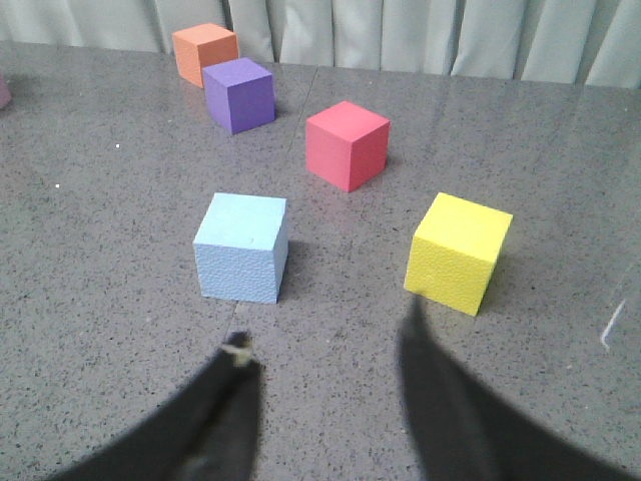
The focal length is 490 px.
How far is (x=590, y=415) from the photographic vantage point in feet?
1.06

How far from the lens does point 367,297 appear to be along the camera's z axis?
1.304 ft

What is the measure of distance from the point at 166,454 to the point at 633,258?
47.5cm

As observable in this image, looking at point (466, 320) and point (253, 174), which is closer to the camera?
point (466, 320)

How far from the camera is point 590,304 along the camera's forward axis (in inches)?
15.58

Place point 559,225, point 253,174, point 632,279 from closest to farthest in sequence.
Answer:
point 632,279 < point 559,225 < point 253,174

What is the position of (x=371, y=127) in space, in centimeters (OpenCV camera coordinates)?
(5.3, -9.9, 48.5)

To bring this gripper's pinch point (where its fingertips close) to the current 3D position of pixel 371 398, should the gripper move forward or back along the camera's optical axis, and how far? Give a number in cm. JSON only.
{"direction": "forward", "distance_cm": 21.4}

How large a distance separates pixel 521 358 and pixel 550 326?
0.04m

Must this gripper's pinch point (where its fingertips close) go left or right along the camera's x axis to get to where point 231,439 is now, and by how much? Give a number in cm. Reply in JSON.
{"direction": "left", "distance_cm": 1.8}

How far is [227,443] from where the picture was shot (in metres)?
0.09

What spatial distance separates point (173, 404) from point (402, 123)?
0.57 meters

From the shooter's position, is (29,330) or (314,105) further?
(314,105)

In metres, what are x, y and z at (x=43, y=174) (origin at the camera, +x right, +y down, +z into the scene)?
(-0.283, -0.056, 0.515)

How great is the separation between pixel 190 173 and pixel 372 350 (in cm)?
27.9

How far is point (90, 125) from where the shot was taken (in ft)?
1.94

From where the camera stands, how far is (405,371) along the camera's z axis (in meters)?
0.11

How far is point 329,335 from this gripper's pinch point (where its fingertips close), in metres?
0.26

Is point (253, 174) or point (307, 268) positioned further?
point (253, 174)

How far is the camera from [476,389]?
0.276 ft

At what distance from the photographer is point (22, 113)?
0.61m

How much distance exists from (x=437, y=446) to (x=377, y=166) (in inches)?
17.68

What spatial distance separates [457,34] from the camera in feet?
2.29

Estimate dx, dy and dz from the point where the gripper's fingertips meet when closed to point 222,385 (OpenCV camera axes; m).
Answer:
(-0.020, -0.005, -0.030)

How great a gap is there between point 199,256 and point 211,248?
14mm

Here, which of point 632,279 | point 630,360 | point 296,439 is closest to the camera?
point 296,439

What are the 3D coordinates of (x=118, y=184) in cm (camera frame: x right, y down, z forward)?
(-20.3, -4.5, 50.5)
